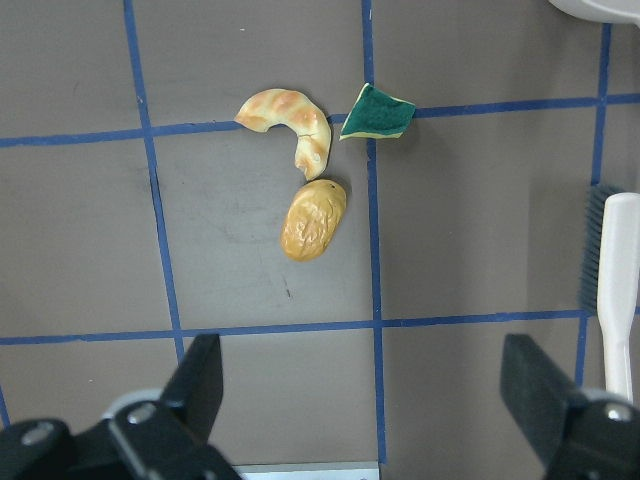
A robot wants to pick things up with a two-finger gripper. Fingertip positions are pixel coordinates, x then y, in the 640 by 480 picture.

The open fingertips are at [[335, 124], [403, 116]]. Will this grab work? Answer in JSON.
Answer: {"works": false, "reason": "slips"}

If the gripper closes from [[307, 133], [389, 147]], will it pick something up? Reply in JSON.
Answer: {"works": false, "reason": "slips"}

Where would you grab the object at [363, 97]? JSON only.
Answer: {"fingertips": [[350, 91], [387, 149]]}

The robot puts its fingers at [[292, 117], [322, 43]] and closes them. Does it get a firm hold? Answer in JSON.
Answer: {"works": false, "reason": "finger_hits_object"}

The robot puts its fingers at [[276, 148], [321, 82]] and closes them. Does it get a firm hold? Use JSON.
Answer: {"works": true}

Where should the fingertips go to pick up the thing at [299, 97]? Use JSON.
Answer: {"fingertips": [[269, 146], [325, 88]]}

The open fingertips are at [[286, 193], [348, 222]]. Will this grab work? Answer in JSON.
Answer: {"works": true}

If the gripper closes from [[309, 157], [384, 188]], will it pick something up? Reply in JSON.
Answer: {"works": false, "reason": "misses"}

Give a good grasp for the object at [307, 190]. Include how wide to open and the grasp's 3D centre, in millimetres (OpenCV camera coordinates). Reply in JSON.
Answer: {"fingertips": [[280, 203], [343, 234]], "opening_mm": 73, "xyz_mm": [-12, -21, 483]}

